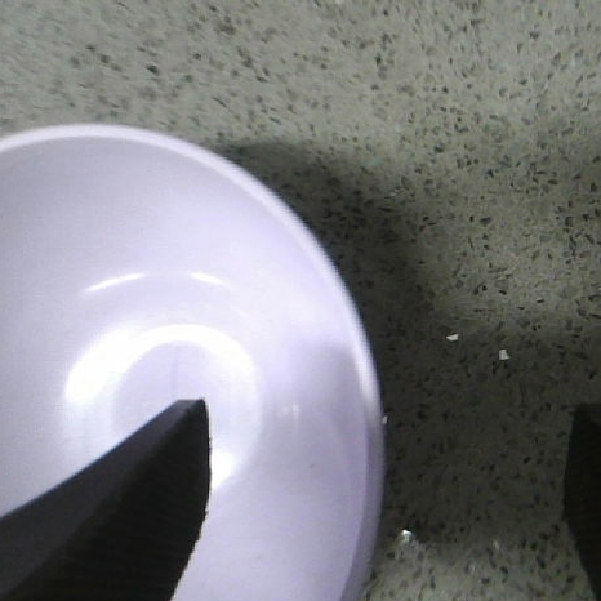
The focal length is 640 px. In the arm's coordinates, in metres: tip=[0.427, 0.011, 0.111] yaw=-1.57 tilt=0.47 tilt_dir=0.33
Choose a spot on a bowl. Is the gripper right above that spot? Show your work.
Bowl: pixel (152, 280)
Spot straight below the gripper: (395, 449)
Gap right in the picture ≈ -0.072 m
Gap up in the picture ≈ 0.035 m
Picture right, in the arm's axes = (cos(yaw), sin(yaw)) = (cos(-1.57), sin(-1.57)) = (0.001, -1.000)
Picture up, in the arm's axes = (-sin(yaw), cos(yaw)) = (1.000, 0.001)
Move = gap right · picture right + gap up · picture up = -0.072 · (0.001, -1.000) + 0.035 · (1.000, 0.001) = (0.035, 0.072) m
Goal = tip + move = (0.427, 0.011) + (0.035, 0.072) = (0.462, 0.083) m
Distance to move = √(0.035² + 0.072²) = 0.080 m
Lined up (within 0.02 m)? 0.080 ≥ 0.02, so no
